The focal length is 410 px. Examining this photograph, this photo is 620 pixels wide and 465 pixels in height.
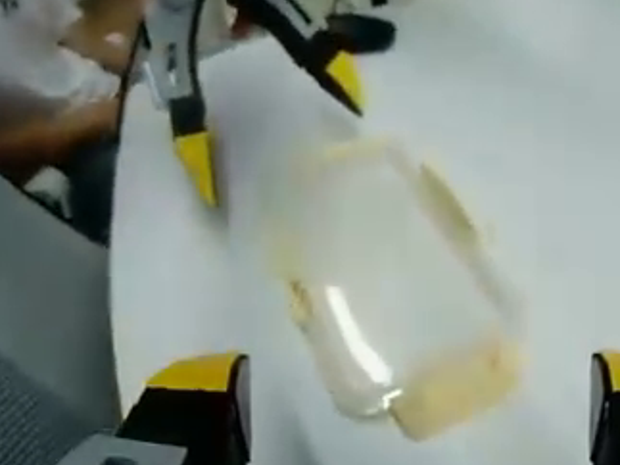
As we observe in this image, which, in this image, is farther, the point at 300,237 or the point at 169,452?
the point at 300,237

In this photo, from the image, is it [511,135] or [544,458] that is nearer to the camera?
[544,458]

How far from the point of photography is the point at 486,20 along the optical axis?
16.72 inches

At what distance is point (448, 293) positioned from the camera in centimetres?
21.4

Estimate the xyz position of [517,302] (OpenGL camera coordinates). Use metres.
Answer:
(0.110, -0.042, -0.199)

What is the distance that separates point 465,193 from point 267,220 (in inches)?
5.30

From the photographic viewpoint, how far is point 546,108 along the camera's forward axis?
29.4cm

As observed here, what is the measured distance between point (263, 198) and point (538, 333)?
0.653 feet

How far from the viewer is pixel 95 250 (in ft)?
0.96

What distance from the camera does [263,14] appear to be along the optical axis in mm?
241

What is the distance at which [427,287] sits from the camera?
0.22m

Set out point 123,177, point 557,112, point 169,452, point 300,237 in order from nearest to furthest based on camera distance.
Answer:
point 169,452, point 300,237, point 557,112, point 123,177

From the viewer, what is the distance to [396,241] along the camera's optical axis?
244 mm

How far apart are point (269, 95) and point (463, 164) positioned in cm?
20.4

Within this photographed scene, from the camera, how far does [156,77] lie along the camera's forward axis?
0.22 meters

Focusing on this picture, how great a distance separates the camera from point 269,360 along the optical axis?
21.3 cm

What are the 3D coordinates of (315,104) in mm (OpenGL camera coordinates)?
(3, 114, -355)

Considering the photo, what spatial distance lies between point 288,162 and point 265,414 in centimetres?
18.6

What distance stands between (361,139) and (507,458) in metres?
0.24

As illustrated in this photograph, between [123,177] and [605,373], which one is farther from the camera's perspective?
[123,177]

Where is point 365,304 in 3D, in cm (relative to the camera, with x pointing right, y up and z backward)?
(2.9, -4.0, -22.2)

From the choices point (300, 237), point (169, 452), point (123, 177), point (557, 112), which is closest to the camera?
point (169, 452)

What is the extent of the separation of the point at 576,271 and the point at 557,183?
0.07 metres
